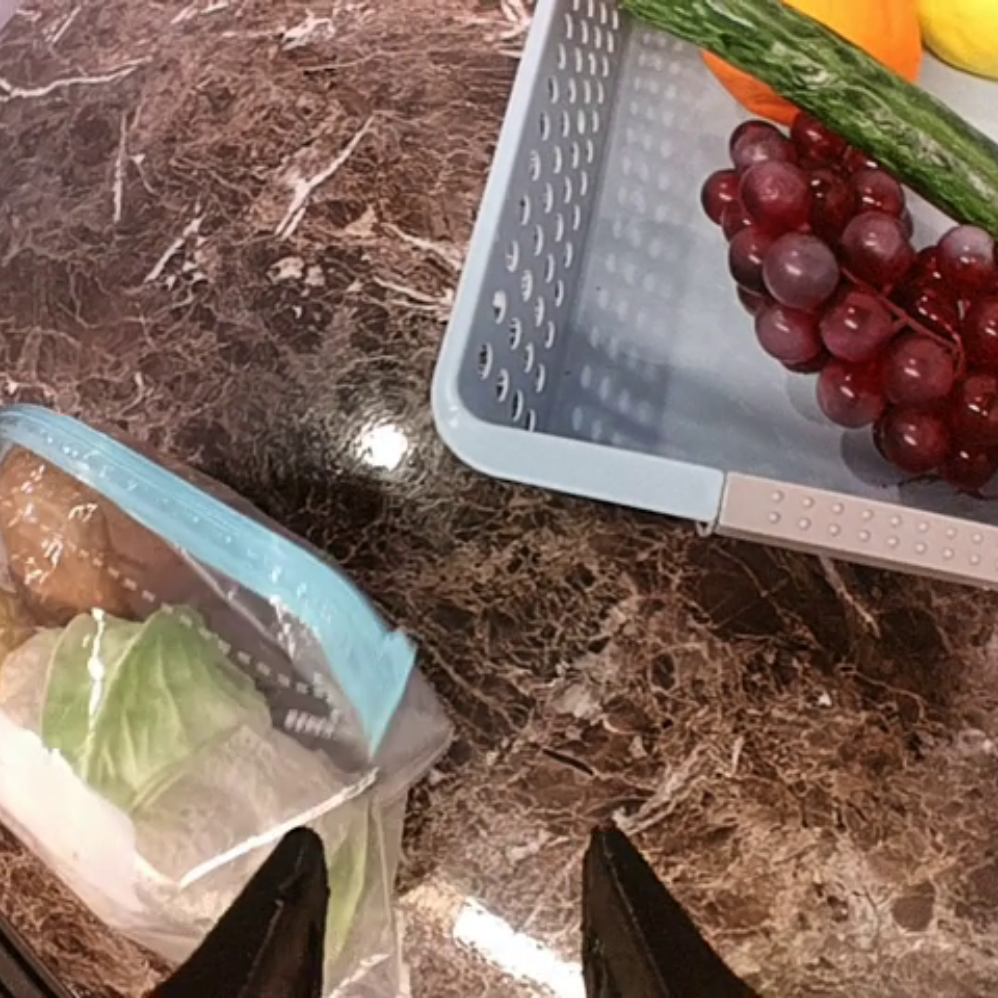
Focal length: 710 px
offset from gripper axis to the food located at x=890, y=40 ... Right by 138mm and up by 148mm
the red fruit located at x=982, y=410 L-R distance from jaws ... Right by 135mm
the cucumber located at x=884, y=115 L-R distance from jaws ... Right by 119mm
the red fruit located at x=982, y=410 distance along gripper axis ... 81mm
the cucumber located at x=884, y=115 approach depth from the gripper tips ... 123mm
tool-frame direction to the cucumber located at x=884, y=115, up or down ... Up
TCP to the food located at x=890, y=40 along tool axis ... 149mm
